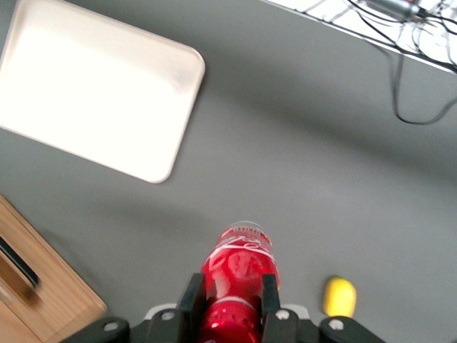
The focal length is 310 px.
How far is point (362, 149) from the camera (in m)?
0.595
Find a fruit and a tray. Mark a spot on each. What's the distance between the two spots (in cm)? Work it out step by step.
Fruit: at (339, 295), depth ≈ 57.4 cm
Tray: at (92, 103), depth ≈ 60.5 cm
Gap across the image ≈ 60.0 cm
Depth gap = 60.5 - 57.4 = 3.1 cm
Straight-line distance = √(gap across the image² + depth gap²) = √(60.0² + 3.1²) = 60.1 cm
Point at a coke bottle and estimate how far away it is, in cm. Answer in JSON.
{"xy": [236, 300], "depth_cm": 13.0}
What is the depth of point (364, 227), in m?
0.607
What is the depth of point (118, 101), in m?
0.603
